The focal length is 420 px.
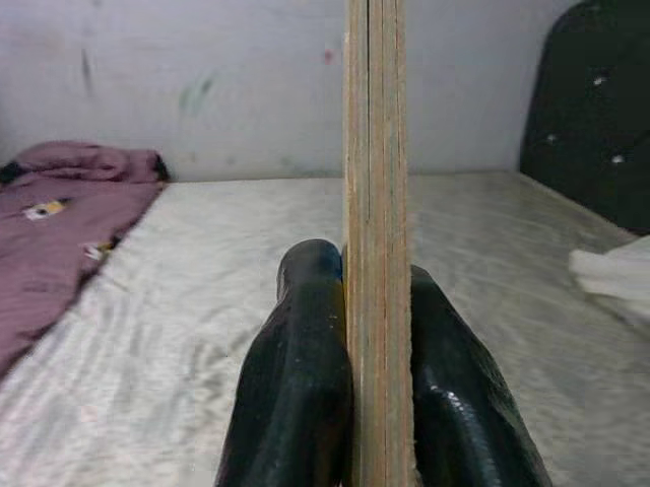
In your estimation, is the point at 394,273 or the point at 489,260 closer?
the point at 394,273

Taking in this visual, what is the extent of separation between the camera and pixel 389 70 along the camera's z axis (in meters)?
0.077

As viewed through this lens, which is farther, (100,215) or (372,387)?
(100,215)

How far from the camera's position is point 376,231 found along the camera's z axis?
7.0 centimetres

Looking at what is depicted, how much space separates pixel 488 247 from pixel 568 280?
0.602 feet

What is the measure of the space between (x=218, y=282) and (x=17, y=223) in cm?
59.3

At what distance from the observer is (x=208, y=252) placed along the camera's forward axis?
0.953 meters

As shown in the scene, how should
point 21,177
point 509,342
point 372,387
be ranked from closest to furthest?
point 372,387, point 509,342, point 21,177

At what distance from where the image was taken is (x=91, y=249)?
0.915 m

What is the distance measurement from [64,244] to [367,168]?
105.0 centimetres

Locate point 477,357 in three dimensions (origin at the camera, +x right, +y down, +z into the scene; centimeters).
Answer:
(2.4, 1.8, 6.5)

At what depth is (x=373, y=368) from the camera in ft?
0.209

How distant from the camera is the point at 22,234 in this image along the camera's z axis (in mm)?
978

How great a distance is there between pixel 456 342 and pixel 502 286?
0.842m

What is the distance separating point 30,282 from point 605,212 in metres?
1.379

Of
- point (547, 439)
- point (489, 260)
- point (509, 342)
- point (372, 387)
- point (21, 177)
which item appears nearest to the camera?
point (372, 387)

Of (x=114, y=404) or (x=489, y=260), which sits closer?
(x=114, y=404)

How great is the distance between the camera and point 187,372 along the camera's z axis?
0.623 metres

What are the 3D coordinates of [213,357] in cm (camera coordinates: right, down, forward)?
(-18.0, 18.3, 65.1)

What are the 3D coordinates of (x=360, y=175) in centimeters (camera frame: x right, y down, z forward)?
(0.6, -1.2, 7.3)

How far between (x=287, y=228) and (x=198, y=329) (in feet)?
1.354

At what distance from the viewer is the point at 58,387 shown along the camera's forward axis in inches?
23.63

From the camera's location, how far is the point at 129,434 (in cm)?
52.8
